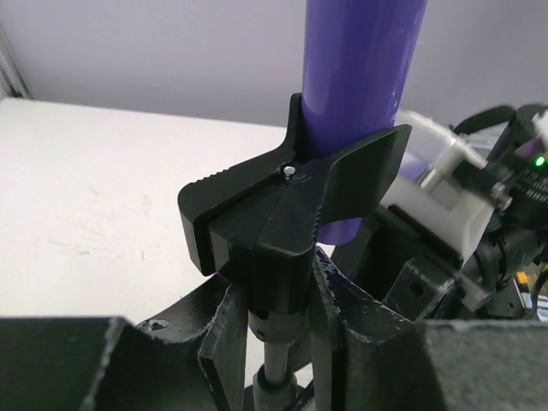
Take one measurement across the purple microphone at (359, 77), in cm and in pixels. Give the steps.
Real span ≈ 3.1 cm
Endpoints: (303, 76), (404, 79)
Span in pixels = √((404 - 303)² + (79 - 76)²) = 101 px
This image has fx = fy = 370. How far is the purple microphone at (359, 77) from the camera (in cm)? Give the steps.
Depth = focal length × real span / span in pixels = 370 × 3.1 / 101 = 11.4 cm
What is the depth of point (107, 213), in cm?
47.4
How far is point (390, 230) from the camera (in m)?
0.200
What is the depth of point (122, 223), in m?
0.464
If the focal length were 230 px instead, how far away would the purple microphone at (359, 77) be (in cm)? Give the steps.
Depth = focal length × real span / span in pixels = 230 × 3.1 / 101 = 7.1 cm
